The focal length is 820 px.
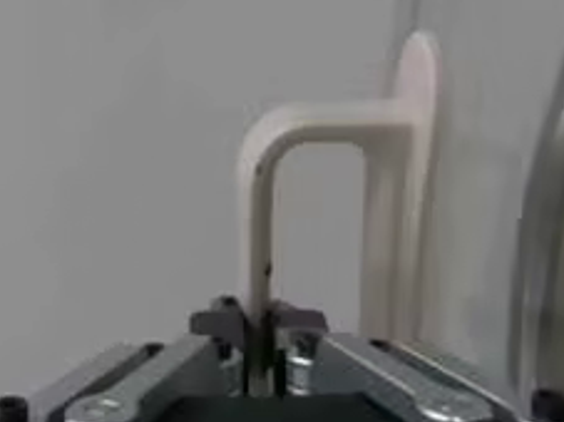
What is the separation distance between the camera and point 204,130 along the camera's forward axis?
527 millimetres

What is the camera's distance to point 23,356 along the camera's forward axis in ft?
1.867

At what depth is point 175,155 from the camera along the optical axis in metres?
0.531

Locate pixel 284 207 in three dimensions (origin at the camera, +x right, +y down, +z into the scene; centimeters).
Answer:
(0.0, -0.4, 54.4)

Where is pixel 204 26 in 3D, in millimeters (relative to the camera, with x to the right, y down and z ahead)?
(-49, -117, 507)

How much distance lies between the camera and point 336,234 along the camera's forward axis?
1.805 feet

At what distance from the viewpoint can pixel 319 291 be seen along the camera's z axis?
0.561m

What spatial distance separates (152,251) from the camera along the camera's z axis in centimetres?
55.0

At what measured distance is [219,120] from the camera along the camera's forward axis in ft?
1.721

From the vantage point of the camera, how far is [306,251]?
55.4cm

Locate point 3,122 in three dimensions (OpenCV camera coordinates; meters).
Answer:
(-0.184, -0.058, 0.521)

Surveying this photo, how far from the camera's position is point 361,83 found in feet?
1.709
